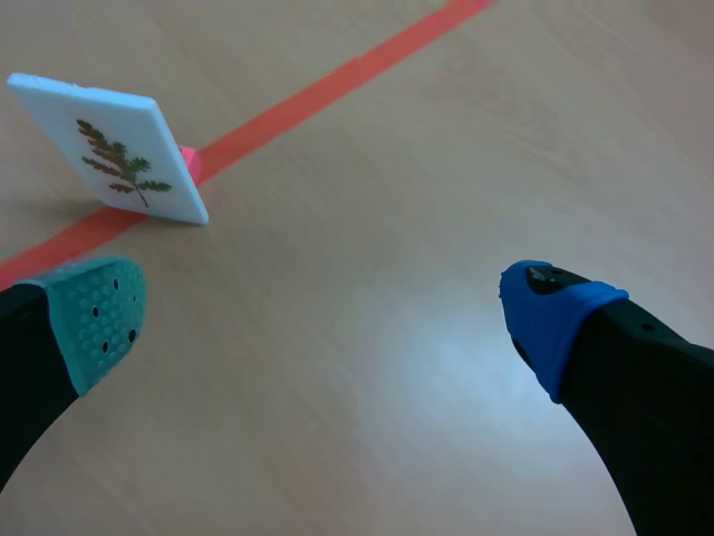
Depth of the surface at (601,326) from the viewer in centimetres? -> From the viewpoint of this photo, the surface at (601,326) is 8.1cm away.
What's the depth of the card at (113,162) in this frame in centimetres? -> The card at (113,162) has a depth from the camera of 18.9cm.
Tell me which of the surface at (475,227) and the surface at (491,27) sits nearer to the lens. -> The surface at (475,227) and the surface at (491,27) differ in depth, and the closer of them is the surface at (475,227).
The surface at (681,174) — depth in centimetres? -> Relative to the camera, the surface at (681,174) sits at a depth of 29.3cm.
